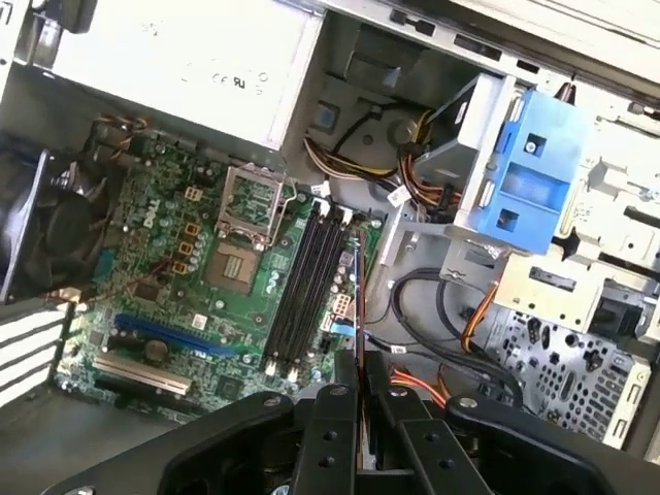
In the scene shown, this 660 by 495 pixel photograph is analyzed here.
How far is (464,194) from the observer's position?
0.737 feet

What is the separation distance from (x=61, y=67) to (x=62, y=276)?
5.41 inches

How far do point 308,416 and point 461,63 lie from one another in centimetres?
20.5

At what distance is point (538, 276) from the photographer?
0.234m

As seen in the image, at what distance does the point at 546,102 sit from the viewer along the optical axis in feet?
0.712

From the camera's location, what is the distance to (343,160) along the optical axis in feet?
1.201

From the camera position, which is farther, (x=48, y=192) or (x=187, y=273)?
(x=187, y=273)

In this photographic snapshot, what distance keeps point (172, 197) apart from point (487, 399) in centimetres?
32.4

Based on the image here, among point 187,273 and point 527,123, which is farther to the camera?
point 187,273

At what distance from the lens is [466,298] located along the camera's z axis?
0.396 metres

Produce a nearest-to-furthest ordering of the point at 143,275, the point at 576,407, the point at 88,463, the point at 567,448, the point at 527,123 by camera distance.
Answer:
the point at 567,448, the point at 527,123, the point at 576,407, the point at 88,463, the point at 143,275

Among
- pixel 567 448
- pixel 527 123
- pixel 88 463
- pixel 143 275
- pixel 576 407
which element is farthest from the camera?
pixel 143 275

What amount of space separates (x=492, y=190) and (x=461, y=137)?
34mm

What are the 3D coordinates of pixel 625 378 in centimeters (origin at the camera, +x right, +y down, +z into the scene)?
(17.8, 7.7, 24.3)

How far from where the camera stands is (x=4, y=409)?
319 mm

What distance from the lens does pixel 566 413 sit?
0.288 meters

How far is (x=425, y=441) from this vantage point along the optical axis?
0.087 metres

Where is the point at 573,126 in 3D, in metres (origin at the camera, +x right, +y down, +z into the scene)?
(0.132, -0.068, 0.219)

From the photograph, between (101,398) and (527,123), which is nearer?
(527,123)

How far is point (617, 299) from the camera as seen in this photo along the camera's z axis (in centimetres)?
25.7

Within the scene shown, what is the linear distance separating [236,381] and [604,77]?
14.06 inches

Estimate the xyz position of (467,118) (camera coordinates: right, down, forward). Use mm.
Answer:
(76, -75, 226)

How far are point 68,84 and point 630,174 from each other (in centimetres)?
32.6
